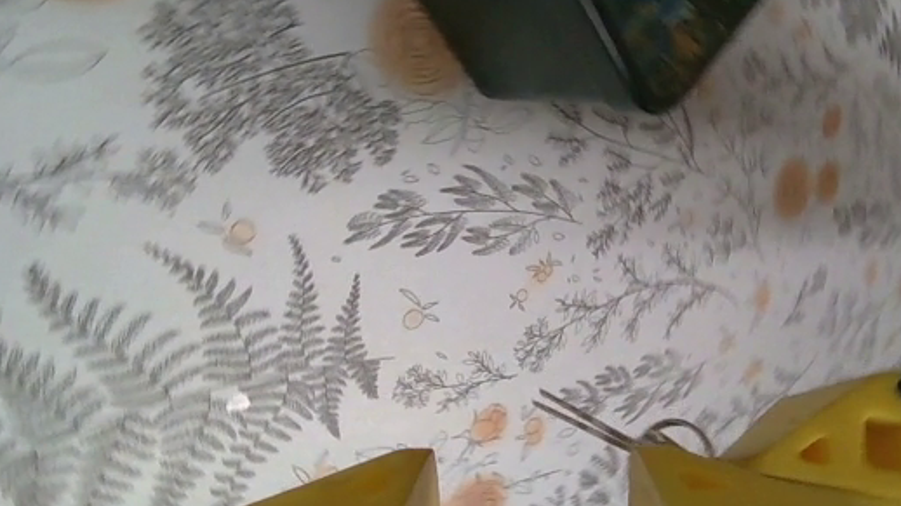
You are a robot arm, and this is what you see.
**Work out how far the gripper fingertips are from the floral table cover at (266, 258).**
The floral table cover at (266, 258) is 15.7 centimetres away.

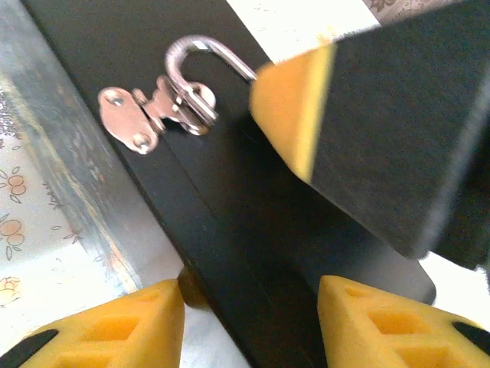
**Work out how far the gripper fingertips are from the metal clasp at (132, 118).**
The metal clasp at (132, 118) is 6.5 centimetres away.

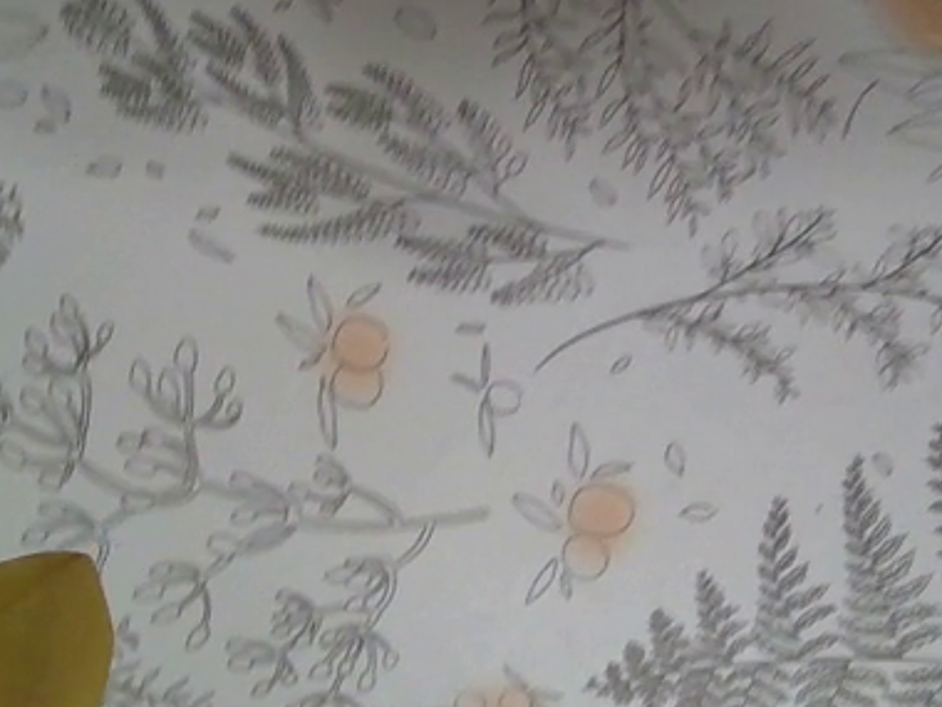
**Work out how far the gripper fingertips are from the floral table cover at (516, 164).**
The floral table cover at (516, 164) is 10.3 centimetres away.

